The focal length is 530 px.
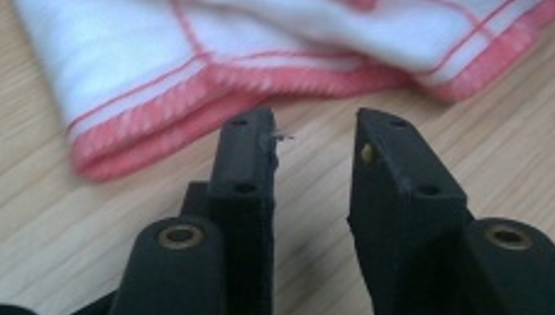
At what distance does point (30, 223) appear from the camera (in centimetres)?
12.6

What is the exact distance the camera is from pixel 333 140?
5.43 inches

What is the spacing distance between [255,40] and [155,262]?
0.085m

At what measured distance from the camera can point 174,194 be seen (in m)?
0.130

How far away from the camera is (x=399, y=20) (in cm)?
13.0

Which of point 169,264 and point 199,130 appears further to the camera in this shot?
point 199,130

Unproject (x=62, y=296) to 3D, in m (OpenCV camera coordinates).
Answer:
(-0.048, 0.031, 0.118)

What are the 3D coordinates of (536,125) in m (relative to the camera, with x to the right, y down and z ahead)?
(0.068, -0.008, 0.141)

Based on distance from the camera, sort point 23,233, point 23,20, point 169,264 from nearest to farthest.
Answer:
point 169,264 < point 23,233 < point 23,20

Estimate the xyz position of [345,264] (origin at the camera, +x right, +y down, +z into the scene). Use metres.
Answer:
(0.016, 0.024, 0.122)

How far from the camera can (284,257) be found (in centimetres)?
12.3

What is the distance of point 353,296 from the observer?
119 millimetres

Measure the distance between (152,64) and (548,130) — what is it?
0.341 ft

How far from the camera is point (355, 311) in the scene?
4.63 inches

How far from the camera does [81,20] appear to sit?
138mm

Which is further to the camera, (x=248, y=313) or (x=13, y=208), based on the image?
(x=13, y=208)

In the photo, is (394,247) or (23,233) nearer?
(394,247)

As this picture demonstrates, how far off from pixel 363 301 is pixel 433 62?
0.193 ft

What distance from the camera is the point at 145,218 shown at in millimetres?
127

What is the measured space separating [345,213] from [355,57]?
0.044 metres

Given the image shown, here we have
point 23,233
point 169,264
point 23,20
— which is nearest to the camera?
point 169,264

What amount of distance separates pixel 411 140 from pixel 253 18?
6.7cm
